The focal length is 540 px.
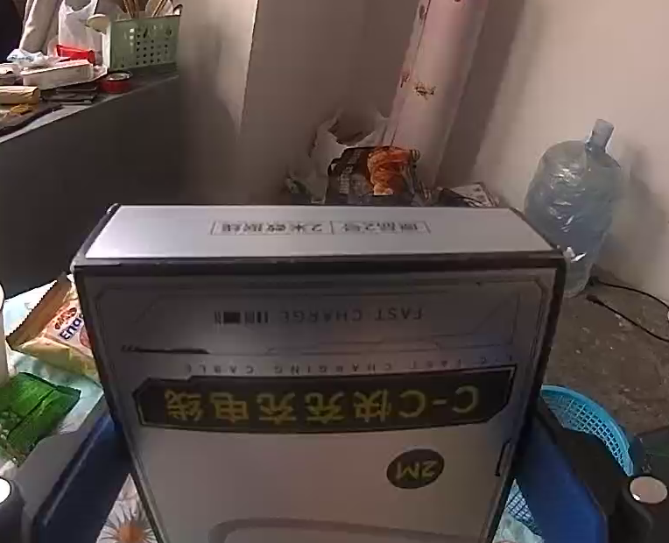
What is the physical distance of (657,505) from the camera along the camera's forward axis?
7.0 cm

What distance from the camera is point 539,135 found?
1.54 meters

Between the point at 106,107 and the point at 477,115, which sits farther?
the point at 477,115

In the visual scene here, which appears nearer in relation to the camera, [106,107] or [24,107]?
[24,107]

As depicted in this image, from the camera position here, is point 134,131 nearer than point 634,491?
No

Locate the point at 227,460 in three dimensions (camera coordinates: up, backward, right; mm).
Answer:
(-37, -100, -21)

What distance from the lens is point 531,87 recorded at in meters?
1.49

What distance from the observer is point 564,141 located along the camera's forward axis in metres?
1.51

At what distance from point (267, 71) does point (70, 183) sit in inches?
22.79

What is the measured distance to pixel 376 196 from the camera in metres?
1.34

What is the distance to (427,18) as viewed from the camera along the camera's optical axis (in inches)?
52.38

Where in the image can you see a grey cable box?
(319, 440)

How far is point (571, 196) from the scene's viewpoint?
133.9 cm

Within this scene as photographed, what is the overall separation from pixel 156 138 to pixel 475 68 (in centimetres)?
98.0

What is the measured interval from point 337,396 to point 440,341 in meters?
0.02

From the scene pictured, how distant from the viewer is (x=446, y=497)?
10.5 cm

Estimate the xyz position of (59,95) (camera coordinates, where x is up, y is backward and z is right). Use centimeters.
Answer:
(35.8, -96.7, -56.7)

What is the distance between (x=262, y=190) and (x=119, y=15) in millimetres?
670
